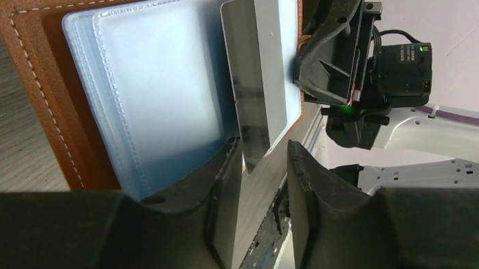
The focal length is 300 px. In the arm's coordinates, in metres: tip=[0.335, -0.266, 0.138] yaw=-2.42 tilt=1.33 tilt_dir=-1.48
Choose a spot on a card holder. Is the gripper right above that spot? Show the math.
Card holder: pixel (28, 15)
Where the gripper would land: (252, 141)
Offset right in the image ≈ -0.091 m
Offset up in the image ≈ 0.040 m
Image right, in the arm's axes = (cos(yaw), sin(yaw)) = (cos(-2.42), sin(-2.42)) = (-0.751, -0.661)
Image up, in the arm's axes = (-sin(yaw), cos(yaw)) = (0.661, -0.751)
Move = offset right × image right + offset up × image up = -0.091 × (-0.751, -0.661) + 0.040 × (0.661, -0.751) = (0.095, 0.030) m
Goal = tip + move = (0.335, -0.266) + (0.095, 0.030) = (0.430, -0.236) m
Distance to move = √(0.095² + 0.030²) = 0.100 m
Lined up (within 0.02 m)? 0.100 ≥ 0.02, so no
